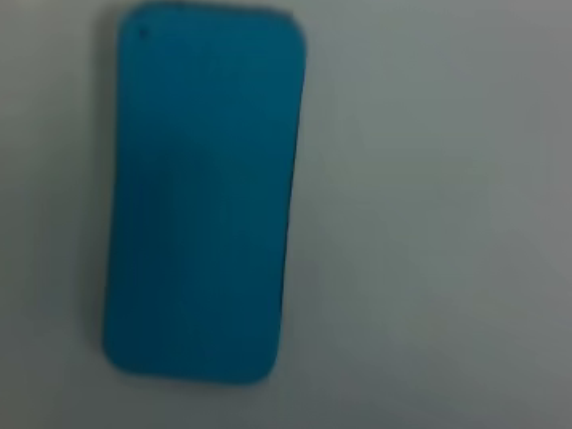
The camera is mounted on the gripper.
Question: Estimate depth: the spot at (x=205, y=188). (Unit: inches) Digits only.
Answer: 9.9

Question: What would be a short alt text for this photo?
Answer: Blue rounded rectangle on a pale grey surface

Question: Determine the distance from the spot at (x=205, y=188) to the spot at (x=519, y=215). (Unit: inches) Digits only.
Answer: 3.5

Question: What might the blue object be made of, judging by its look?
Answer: Possibly plastic or foam

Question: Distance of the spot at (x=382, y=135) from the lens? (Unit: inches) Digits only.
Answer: 10.4

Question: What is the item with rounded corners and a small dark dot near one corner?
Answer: It's a smooth blue rectangular object, perhaps an eraser or a phone case, but it's too blurry to be sure.

